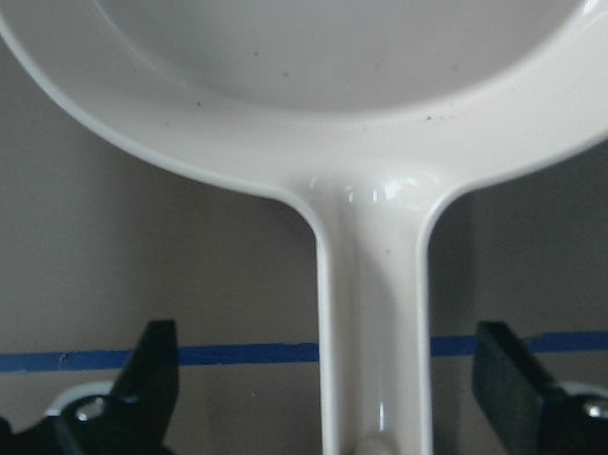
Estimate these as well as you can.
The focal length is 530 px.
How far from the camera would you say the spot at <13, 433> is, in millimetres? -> 98 millimetres
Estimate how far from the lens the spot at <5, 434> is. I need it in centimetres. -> 9.6 centimetres
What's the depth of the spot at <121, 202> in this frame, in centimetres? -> 20.8 centimetres
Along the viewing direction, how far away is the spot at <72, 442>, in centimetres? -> 9.2 centimetres
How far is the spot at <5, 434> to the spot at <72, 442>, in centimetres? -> 1.5 centimetres
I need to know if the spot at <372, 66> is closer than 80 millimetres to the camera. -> no
